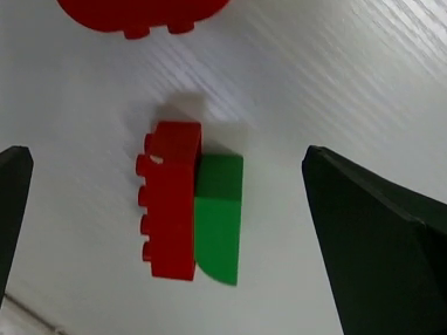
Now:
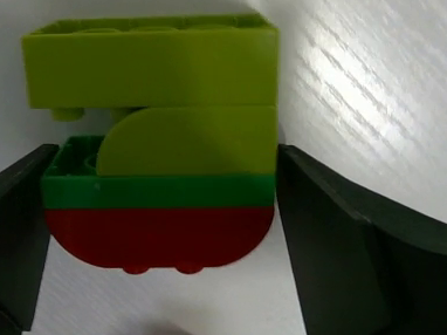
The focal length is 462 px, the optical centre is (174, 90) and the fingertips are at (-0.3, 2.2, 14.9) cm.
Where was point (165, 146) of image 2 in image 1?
out of view
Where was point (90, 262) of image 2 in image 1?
[94, 28]
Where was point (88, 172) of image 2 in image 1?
out of view
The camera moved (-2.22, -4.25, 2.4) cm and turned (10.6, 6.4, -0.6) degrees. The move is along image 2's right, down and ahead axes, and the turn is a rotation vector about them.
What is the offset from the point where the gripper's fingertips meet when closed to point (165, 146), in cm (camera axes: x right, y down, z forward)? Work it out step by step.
Same point in image 1: out of view, so can't triangulate
Depth by eye ≈ 11.8 cm
Right of the camera = (x − centre x) × depth ÷ focal length = (165 − 174) × 11.8 ÷ 462 = -0.2 cm
Down from the camera = (y − centre y) × depth ÷ focal length = (146 − 90) × 11.8 ÷ 462 = 1.4 cm
From the fingertips = (right, down, depth) − fingertips = (-0.2, 1.4, 11.8) − (-0.3, 2.2, 14.9) = (0.1, -0.8, -3.1) cm
Is that point where the fingertips would close? no
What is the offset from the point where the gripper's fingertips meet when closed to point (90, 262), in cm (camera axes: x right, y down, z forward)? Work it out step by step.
Same point in image 1: (94, 28)
Lens distortion: small
With the camera's turn undone = (94, 28) rotated by (-10.6, -6.4, 0.6) degrees = (41, 112)
Parallax in y = 112 − 262 = -150 px
Pixels from centre = 112 − 90 = 22 px
Depth = (focal length × move down − pixels from centre × move ahead) ÷ parallax = (462 × (-4.25) − 22 × 2.4) ÷ (-150) = (-1963.5 − 52.8) ÷ (-150) = -2016.3 ÷ (-150) = 13.4 cm
Right of the camera = (x − centre x) × depth ÷ focal length = (90 − 174) × 13.4 ÷ 462 = -2.4 cm
Down from the camera = (y − centre y) × depth ÷ focal length = (262 − 90) × 13.4 ÷ 462 = 5.0 cm
From the fingertips = (right, down, depth) − fingertips = (-2.4, 5.0, 13.4) − (-0.3, 2.2, 14.9) = (-2.1, 2.8, -1.5) cm
Is that point where the fingertips would close? maybe
